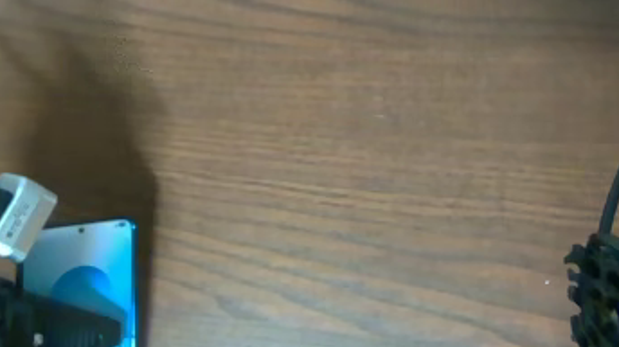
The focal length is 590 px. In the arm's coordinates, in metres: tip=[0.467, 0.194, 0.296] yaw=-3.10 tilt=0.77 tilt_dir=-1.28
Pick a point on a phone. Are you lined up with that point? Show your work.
Phone: at (78, 270)
Where the gripper would land, going straight down: (375, 283)
Error right in the image: about -0.179 m
Error up in the image: about 0.006 m
Image right, in the arm's axes = (cos(yaw), sin(yaw)) = (cos(-3.10), sin(-3.10)) = (-0.999, -0.042)
Image up, in the arm's axes = (-sin(yaw), cos(yaw)) = (0.042, -0.999)
Move = error right * image right + error up * image up = -0.179 * (-0.999, -0.042) + 0.006 * (0.042, -0.999) = (0.179, 0.002) m
Goal = tip + move = (0.467, 0.194) + (0.179, 0.002) = (0.646, 0.196) m
Length of the move = sqrt(0.179^2 + 0.002^2) = 0.179 m
Lined up (within 0.02 m)? 0.179 >= 0.02, so no
